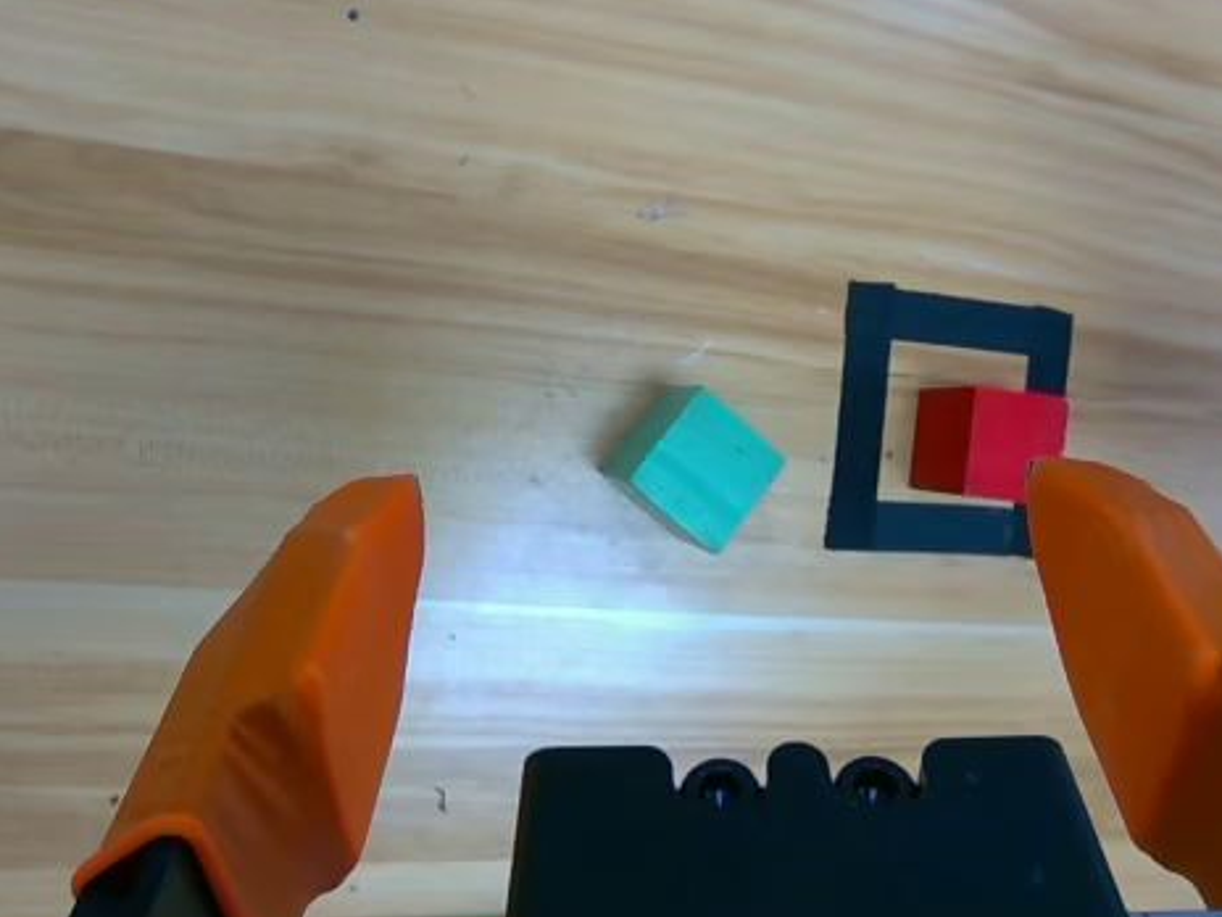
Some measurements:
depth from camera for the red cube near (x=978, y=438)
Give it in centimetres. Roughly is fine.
37 cm
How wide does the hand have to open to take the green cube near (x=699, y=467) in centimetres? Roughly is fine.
5 cm
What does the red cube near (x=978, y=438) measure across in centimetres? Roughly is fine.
5 cm
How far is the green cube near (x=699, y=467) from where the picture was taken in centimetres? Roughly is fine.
34 cm
